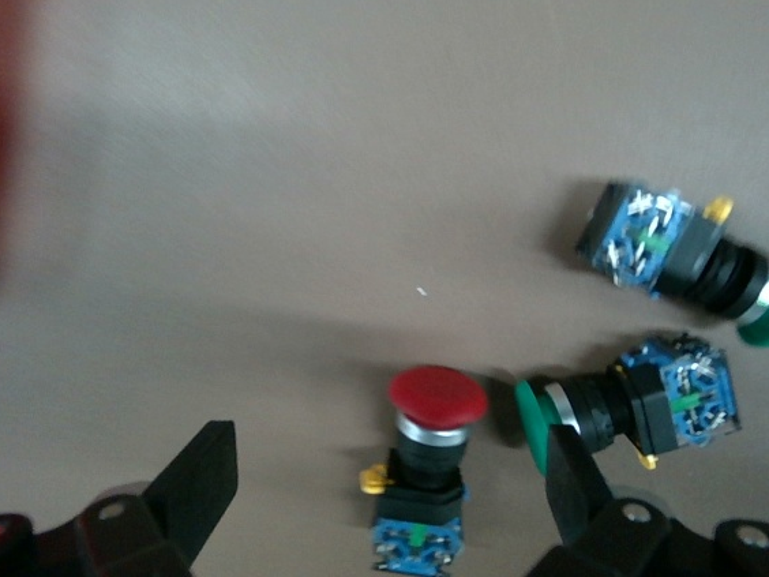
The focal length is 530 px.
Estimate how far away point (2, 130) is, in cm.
21.5
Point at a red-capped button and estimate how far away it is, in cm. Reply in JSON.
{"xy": [431, 400], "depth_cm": 20.0}
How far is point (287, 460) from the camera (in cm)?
23.4
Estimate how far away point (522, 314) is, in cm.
22.1
